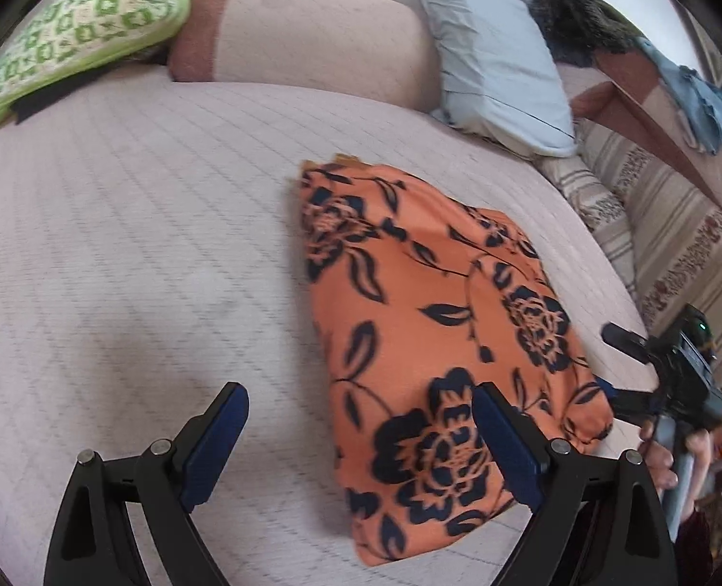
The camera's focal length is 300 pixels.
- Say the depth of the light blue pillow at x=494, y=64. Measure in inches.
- 14.0 inches
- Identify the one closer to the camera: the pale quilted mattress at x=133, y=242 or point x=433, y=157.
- The pale quilted mattress at x=133, y=242
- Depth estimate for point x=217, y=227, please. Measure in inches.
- 7.7 inches
